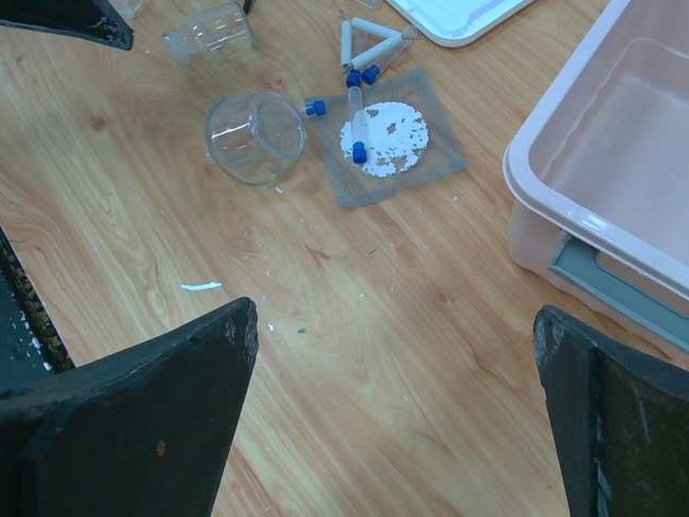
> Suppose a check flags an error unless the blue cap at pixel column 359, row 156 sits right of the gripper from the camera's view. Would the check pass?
no
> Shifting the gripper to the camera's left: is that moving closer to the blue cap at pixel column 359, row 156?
yes
